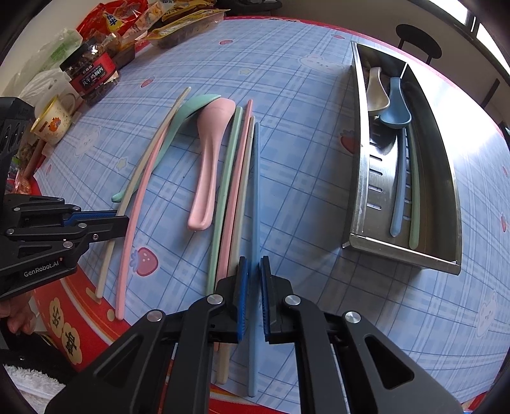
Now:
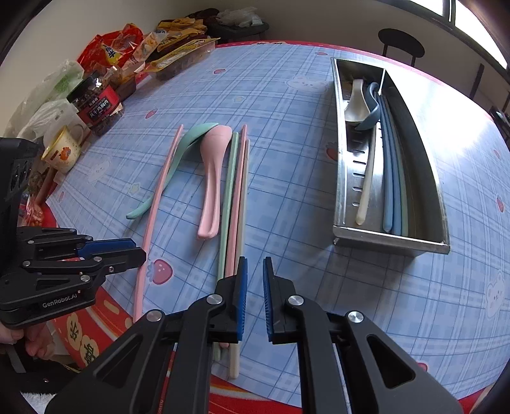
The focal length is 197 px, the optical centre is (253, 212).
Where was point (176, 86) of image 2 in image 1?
[178, 55]
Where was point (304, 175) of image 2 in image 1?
[315, 164]
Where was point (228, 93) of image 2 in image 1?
[234, 64]
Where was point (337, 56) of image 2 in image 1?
[355, 41]
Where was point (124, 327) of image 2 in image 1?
[106, 319]
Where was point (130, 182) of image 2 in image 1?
[118, 155]
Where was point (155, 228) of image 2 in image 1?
[141, 210]
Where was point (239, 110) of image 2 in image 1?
[245, 84]
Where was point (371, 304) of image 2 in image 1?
[373, 315]
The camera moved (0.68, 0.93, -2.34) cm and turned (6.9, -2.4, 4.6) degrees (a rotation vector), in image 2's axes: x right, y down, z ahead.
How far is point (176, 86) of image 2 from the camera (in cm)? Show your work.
In image 1: (178, 55)
Lens distortion: too large to triangulate
Estimated depth ≈ 33.0 cm
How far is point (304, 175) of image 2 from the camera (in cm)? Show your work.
In image 1: (315, 164)
Lens distortion: small
With the camera's turn undone = (315, 164) rotated by (-6.9, 2.4, -4.6) degrees = (320, 183)
Parallax in x = 320 - 304 = 16 px
Pixels from centre = 320 - 253 = 67 px
Depth = (focal length × move right - pixels from centre × move ahead) / parallax = (197 × 0.68 - 67 × (-2.34)) / 16 = (133.96 - (-156.78)) / 16 = 290.74 / 16 = 18.2 cm
